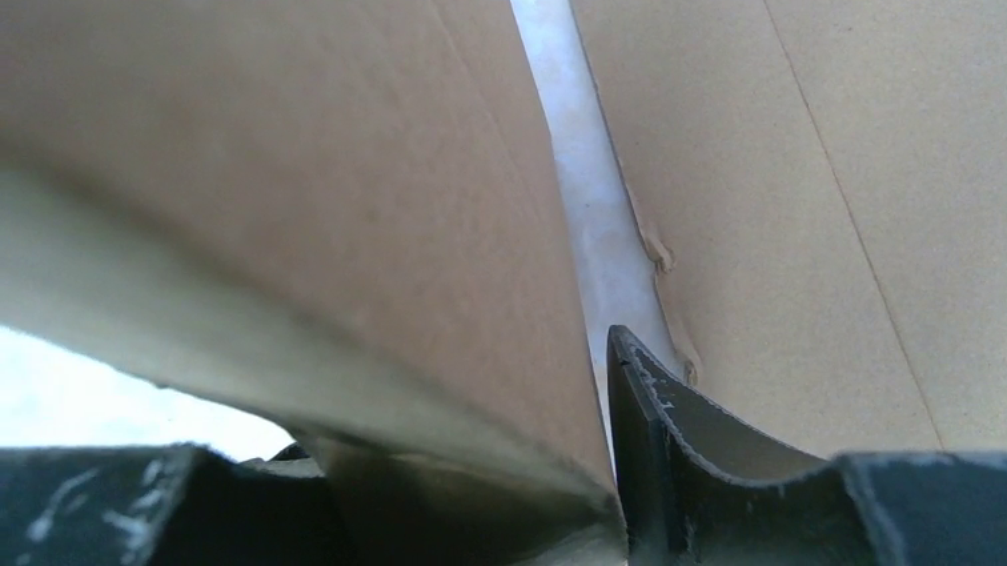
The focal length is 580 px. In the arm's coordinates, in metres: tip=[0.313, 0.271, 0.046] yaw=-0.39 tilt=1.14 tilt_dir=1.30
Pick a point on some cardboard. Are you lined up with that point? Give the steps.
Cardboard: at (865, 83)
Spot straight below the gripper: (549, 329)
Gap right in the image ≈ 0.091 m
Gap up in the image ≈ 0.075 m
Image right, in the arm's axes = (cos(yaw), sin(yaw)) = (cos(-0.39), sin(-0.39)) = (0.925, -0.380)
Image up, in the arm's axes = (-sin(yaw), cos(yaw)) = (0.380, 0.925)
Move = gap right × image right + gap up × image up = 0.091 × (0.925, -0.380) + 0.075 × (0.380, 0.925) = (0.113, 0.035) m
Goal = tip + move = (0.313, 0.271) + (0.113, 0.035) = (0.426, 0.306) m
Length of the move = √(0.113² + 0.035²) = 0.118 m
Lined up (within 0.02 m)? 0.118 ≥ 0.02, so no
